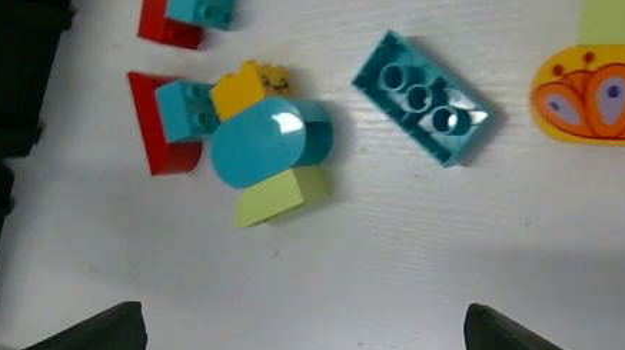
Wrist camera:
To keep away from the cyan lego @ <434, 106>, should the gripper head left or head right?
Answer:
left
If the fingertips moved straight toward the lime green lego @ <618, 17> and could travel 22 cm, would they fall short of it? Answer yes or no.
Answer:
No.
I need the image direction: is the cyan lego @ <434, 106> up or down from the lime green lego @ <618, 17> in this shot?
Answer:
down
